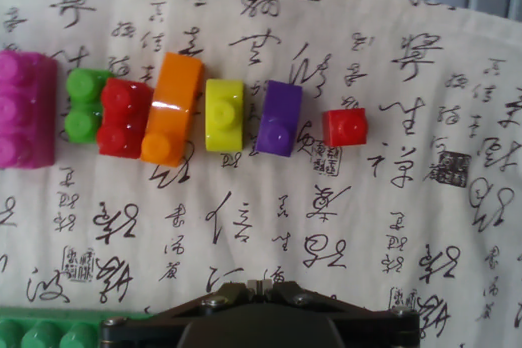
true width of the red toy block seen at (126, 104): 3.3 cm
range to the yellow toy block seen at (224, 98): 35.8 cm
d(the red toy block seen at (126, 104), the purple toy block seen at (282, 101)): 12.6 cm
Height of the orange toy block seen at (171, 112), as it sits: 5.5 cm
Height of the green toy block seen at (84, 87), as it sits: 3.7 cm
